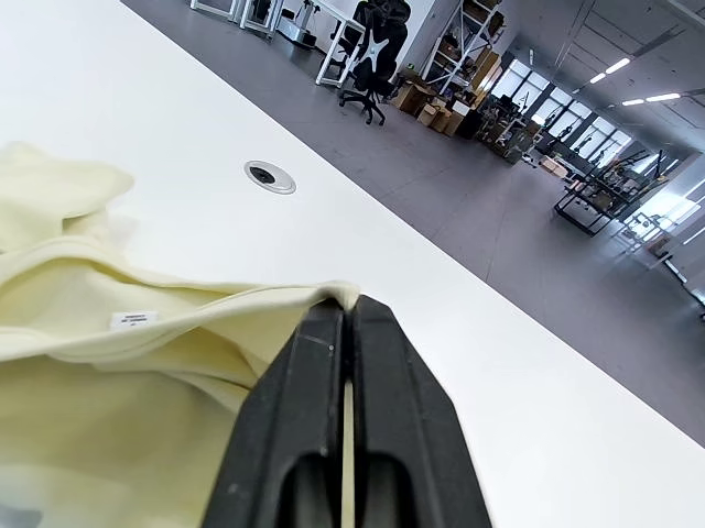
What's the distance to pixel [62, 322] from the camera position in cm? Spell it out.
sixteen centimetres
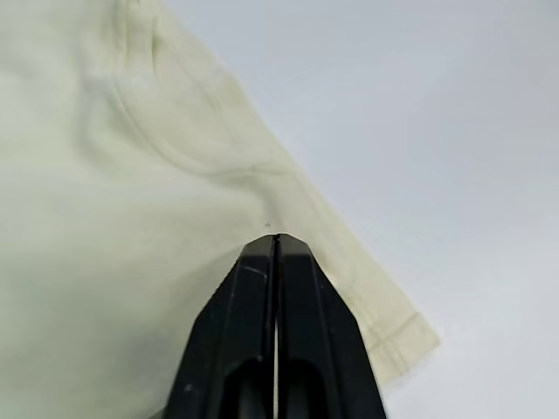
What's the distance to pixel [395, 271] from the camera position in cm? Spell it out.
eleven centimetres
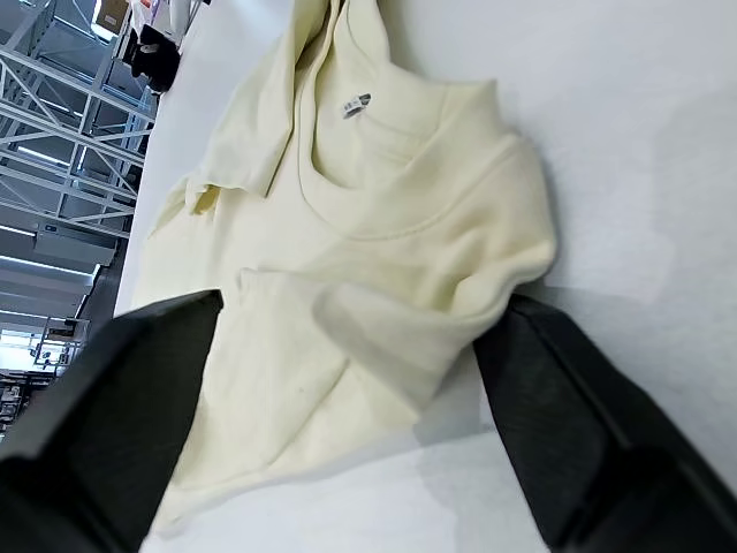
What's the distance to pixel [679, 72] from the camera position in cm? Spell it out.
eight centimetres
